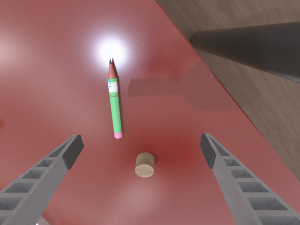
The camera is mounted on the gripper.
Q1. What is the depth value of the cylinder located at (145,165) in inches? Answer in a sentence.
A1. The photo places the cylinder located at (145,165) at a depth of 9.8 in.

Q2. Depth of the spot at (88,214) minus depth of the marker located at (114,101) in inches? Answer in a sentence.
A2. In this image, the spot at (88,214) is behind the marker located at (114,101) by roughly 6.9 in.

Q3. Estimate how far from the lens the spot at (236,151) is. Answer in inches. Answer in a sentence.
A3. Looking through the camera, the spot at (236,151) is about 10.5 in away.

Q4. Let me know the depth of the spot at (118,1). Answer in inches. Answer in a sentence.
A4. The scene depth at the spot at (118,1) is 6.5 in.

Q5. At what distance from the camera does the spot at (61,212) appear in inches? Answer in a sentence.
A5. The z-distance from the camera to the spot at (61,212) is 15.2 in.

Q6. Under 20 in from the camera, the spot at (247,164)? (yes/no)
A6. Yes

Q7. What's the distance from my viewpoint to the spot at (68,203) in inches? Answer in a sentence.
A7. From the lens, the spot at (68,203) is about 14.4 in away.

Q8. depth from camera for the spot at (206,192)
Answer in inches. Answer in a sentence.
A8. The spot at (206,192) is at a depth of 12.8 in.

